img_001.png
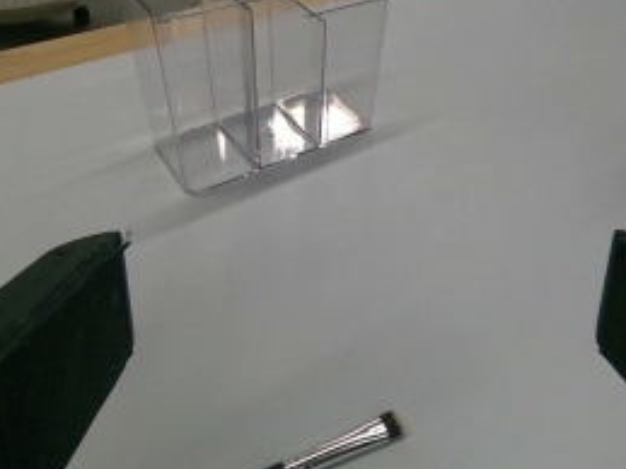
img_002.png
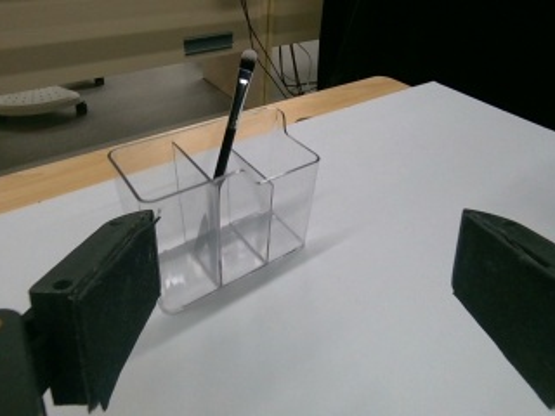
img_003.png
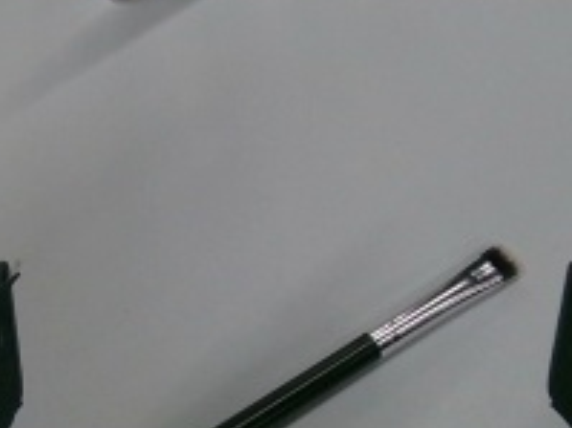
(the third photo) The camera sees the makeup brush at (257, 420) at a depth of 14.8 centimetres.
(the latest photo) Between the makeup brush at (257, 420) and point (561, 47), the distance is 16.3 centimetres.
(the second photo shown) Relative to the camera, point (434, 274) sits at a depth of 30.2 centimetres.
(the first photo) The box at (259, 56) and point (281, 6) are 2.5 centimetres apart.
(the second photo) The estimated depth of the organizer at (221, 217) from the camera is 23.1 centimetres.
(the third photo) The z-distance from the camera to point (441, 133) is 20.2 centimetres.
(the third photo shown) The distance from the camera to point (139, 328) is 16.2 centimetres.
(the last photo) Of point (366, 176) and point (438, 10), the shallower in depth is point (366, 176).
